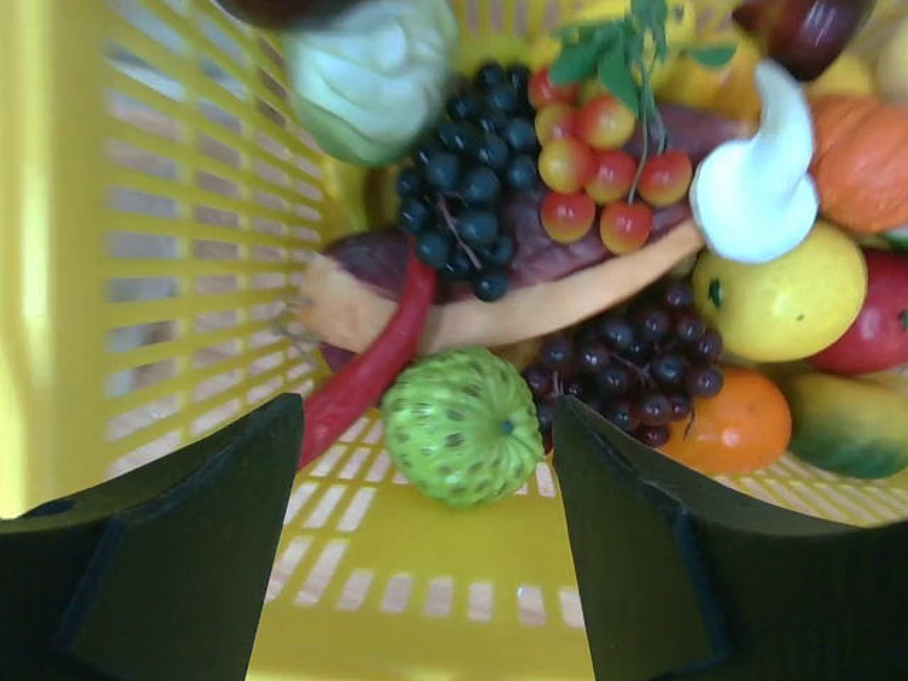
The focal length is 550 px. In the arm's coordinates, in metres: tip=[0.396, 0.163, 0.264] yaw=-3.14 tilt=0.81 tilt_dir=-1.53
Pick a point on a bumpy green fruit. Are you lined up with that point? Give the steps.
Bumpy green fruit: at (461, 426)
Going straight down, the gripper lands at: (444, 366)
Error right in the picture ≈ 0.008 m
Error up in the picture ≈ -0.024 m
Picture right, in the arm's axes = (cos(yaw), sin(yaw)) = (cos(-3.14), sin(-3.14)) = (-1.000, -0.002)
Picture up, in the arm's axes = (-sin(yaw), cos(yaw)) = (0.002, -1.000)
Move = error right · picture right + error up · picture up = 0.008 · (-1.000, -0.002) + (-0.024) · (0.002, -1.000) = (-0.008, 0.024) m
New position = tip + move = (0.396, 0.163) + (-0.008, 0.024) = (0.388, 0.187) m
Length of the move = √((-0.008)² + 0.024²) = 0.025 m
Lined up (within 0.02 m)? 0.025 ≥ 0.02, so no
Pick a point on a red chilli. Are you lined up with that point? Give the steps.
Red chilli: at (372, 362)
Going straight down, the gripper lands at: (444, 366)
Error right in the picture ≈ -0.034 m
Error up in the picture ≈ 0.000 m
Picture right, in the arm's axes = (cos(yaw), sin(yaw)) = (cos(-3.14), sin(-3.14)) = (-1.000, -0.002)
Picture up, in the arm's axes = (-sin(yaw), cos(yaw)) = (0.002, -1.000)
Move = error right · picture right + error up · picture up = -0.034 · (-1.000, -0.002) + 0.000 · (0.002, -1.000) = (0.034, 0.000) m
New position = tip + move = (0.396, 0.163) + (0.034, 0.000) = (0.430, 0.163) m
Length of the move = √(0.034² + 0.000²) = 0.034 m
Lined up (within 0.02 m)? 0.034 ≥ 0.02, so no
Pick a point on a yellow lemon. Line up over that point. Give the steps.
Yellow lemon: at (773, 298)
Going straight down, the gripper lands at: (444, 366)
Error right in the picture ≈ 0.162 m
Error up in the picture ≈ 0.031 m
Picture right, in the arm's axes = (cos(yaw), sin(yaw)) = (cos(-3.14), sin(-3.14)) = (-1.000, -0.002)
Picture up, in the arm's axes = (-sin(yaw), cos(yaw)) = (0.002, -1.000)
Move = error right · picture right + error up · picture up = 0.162 · (-1.000, -0.002) + 0.031 · (0.002, -1.000) = (-0.162, -0.031) m
New position = tip + move = (0.396, 0.163) + (-0.162, -0.031) = (0.234, 0.132) m
Length of the move = √((-0.162)² + (-0.031)²) = 0.165 m
Lined up to begin with (within 0.02 m)? 0.165 ≥ 0.02, so no
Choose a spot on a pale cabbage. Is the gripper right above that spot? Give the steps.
Pale cabbage: at (376, 71)
Going straight down, the gripper lands at: (444, 366)
Error right in the picture ≈ -0.031 m
Error up in the picture ≈ 0.130 m
Picture right, in the arm's axes = (cos(yaw), sin(yaw)) = (cos(-3.14), sin(-3.14)) = (-1.000, -0.002)
Picture up, in the arm's axes = (-sin(yaw), cos(yaw)) = (0.002, -1.000)
Move = error right · picture right + error up · picture up = -0.031 · (-1.000, -0.002) + 0.130 · (0.002, -1.000) = (0.031, -0.130) m
New position = tip + move = (0.396, 0.163) + (0.031, -0.130) = (0.427, 0.033) m
Length of the move = √(0.031² + (-0.130)²) = 0.134 m
Lined up (within 0.02 m)? 0.134 ≥ 0.02, so no
